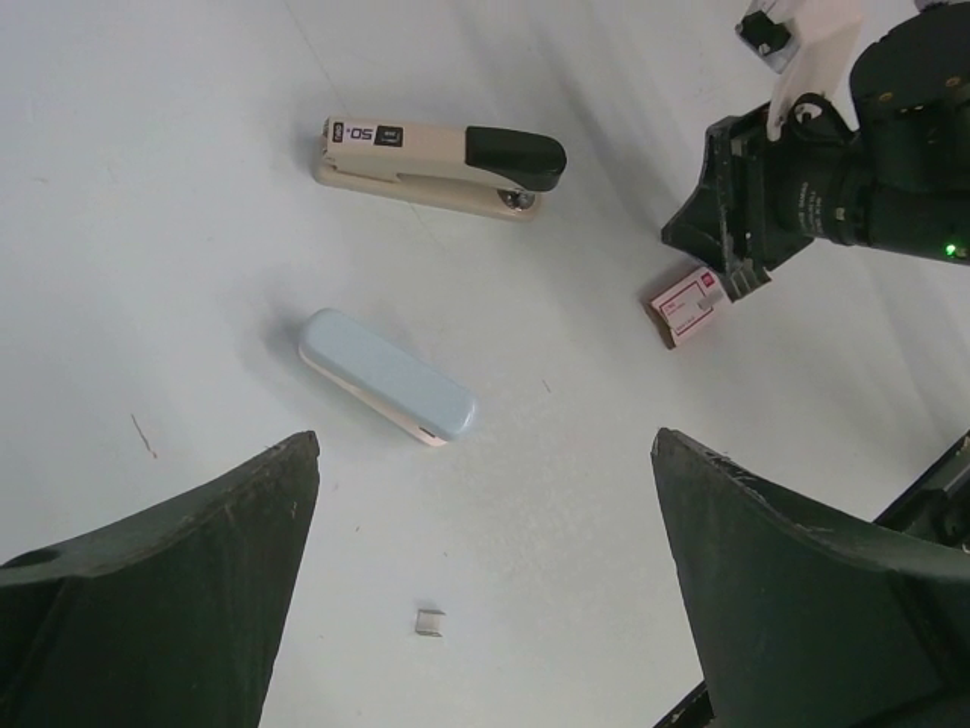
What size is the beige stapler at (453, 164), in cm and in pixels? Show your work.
Actual span ~ 14.3 cm
Endpoints: (322, 141), (556, 183)
Span in the image = sqrt((556 - 322)**2 + (183 - 141)**2) = 238 px
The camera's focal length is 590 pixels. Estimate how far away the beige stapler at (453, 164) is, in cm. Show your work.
Distance from the camera = focal length * actual span / span in the image = 590 * 14.3 / 238 = 35.4 cm
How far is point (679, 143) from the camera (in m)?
0.48
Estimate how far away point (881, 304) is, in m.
0.55
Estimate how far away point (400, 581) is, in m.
0.35
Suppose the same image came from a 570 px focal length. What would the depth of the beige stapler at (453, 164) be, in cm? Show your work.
Distance from the camera = focal length * actual span / span in the image = 570 * 14.3 / 238 = 34.2 cm
